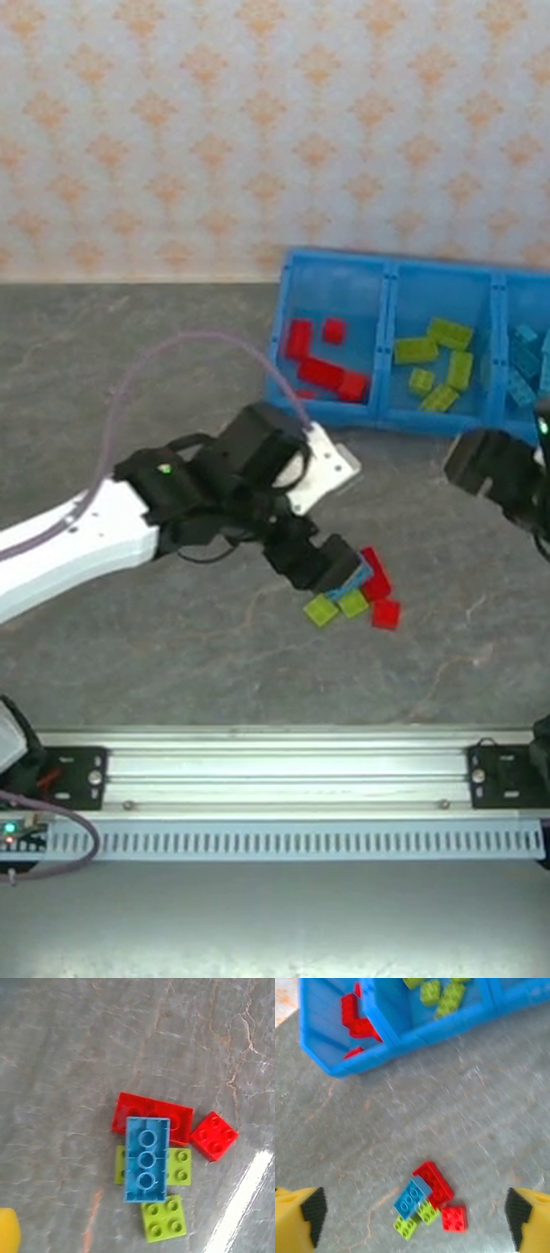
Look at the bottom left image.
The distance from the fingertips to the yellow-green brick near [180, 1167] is 17 cm.
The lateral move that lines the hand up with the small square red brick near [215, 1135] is 4 cm right.
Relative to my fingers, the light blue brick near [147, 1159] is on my left.
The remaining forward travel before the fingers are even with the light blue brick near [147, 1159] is 12 cm.
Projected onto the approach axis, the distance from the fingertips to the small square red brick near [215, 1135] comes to 16 cm.
